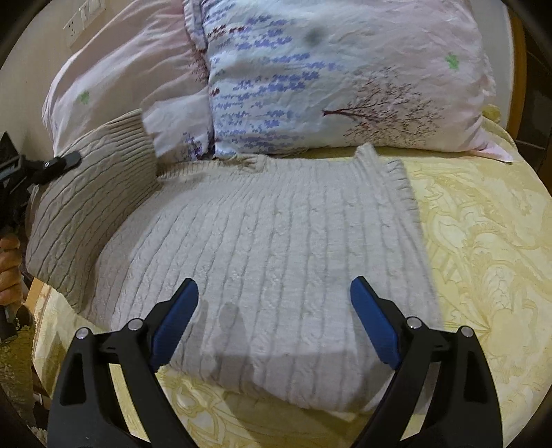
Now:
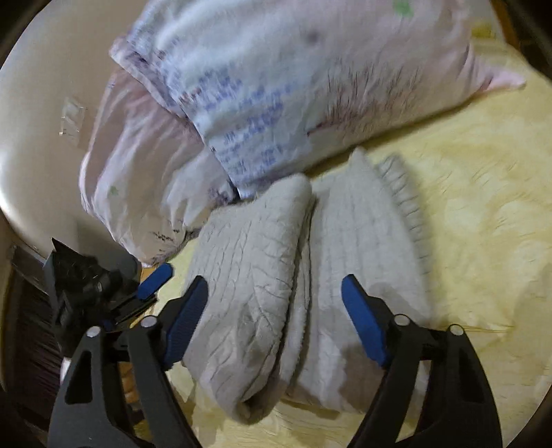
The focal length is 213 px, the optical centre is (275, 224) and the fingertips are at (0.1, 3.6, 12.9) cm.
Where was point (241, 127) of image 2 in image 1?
[262, 80]
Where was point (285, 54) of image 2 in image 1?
[346, 40]
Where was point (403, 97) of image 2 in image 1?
[419, 123]
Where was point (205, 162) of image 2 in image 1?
[196, 102]
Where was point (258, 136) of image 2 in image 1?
[275, 95]
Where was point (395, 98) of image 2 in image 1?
[412, 120]
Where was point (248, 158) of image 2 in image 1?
[251, 112]
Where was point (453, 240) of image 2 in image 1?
[441, 248]
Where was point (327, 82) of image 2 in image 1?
[367, 80]
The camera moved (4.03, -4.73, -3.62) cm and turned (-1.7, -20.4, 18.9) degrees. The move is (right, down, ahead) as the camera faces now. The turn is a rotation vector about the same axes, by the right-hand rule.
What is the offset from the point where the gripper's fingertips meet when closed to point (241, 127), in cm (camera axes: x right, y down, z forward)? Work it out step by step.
Same point in image 1: (262, 80)
Lens distortion: too large to triangulate
Estimated depth ~ 22.0 cm
Right of the camera ~ -3.9 cm
Down from the camera ~ -10.9 cm
Offset = (right, down, depth) - fingertips = (-3.9, -10.9, 22.0) - (0.1, 3.6, 12.9) = (-4.0, -14.5, 9.1) cm
Between the fingers? no
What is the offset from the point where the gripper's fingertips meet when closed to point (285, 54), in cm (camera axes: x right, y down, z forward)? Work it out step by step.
Same point in image 1: (346, 40)
Lens distortion: too large to triangulate
Estimated depth ~ 14.8 cm
Right of the camera ~ 0.8 cm
Down from the camera ~ -15.4 cm
Offset = (right, down, depth) - fingertips = (0.8, -15.4, 14.8) - (0.1, 3.6, 12.9) = (0.7, -19.0, 1.9) cm
Between the fingers? no
